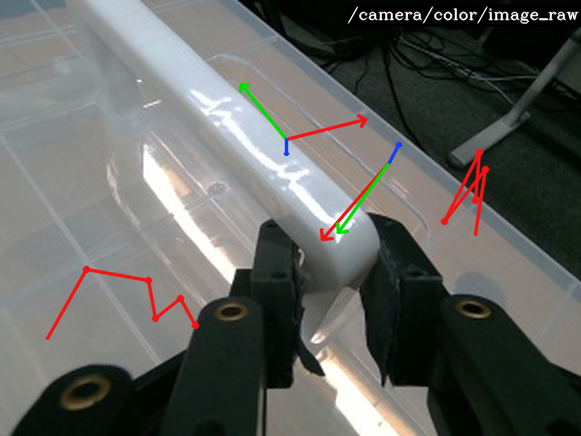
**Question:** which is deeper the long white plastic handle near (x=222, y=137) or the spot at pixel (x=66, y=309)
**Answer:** spot at pixel (x=66, y=309)

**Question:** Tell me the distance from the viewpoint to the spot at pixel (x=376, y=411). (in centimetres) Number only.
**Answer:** 26.9

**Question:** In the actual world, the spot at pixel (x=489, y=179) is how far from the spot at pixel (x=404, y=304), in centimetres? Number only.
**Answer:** 146.6

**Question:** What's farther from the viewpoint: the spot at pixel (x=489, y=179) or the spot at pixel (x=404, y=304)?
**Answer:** spot at pixel (x=489, y=179)

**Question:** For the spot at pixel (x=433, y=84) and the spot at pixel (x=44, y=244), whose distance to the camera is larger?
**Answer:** spot at pixel (x=433, y=84)

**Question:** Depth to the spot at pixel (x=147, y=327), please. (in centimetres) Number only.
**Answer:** 28.0

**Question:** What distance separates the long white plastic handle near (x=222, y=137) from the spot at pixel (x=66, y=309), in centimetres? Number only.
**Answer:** 24.5

